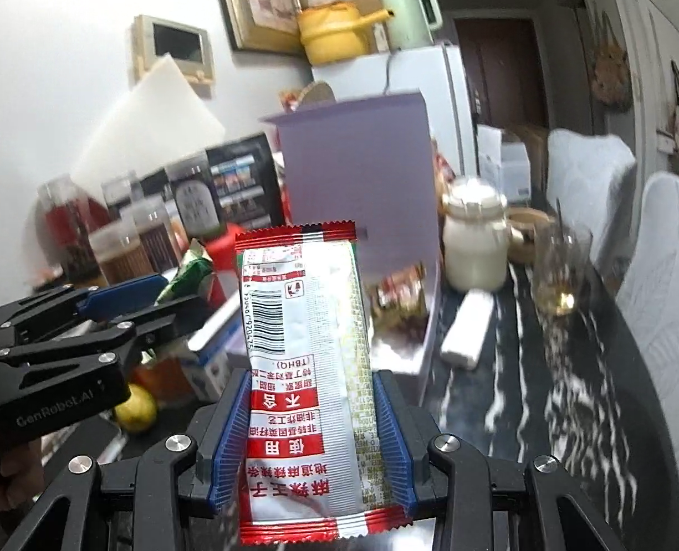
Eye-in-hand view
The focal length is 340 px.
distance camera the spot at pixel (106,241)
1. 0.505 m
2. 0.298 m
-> 2
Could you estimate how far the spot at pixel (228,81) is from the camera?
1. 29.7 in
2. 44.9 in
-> 1
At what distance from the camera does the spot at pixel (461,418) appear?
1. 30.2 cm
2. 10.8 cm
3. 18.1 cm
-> 1
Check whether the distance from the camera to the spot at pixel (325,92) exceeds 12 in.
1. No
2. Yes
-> 2
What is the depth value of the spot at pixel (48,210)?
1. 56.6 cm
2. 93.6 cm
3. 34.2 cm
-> 3
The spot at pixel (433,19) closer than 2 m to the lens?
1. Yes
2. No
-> 1
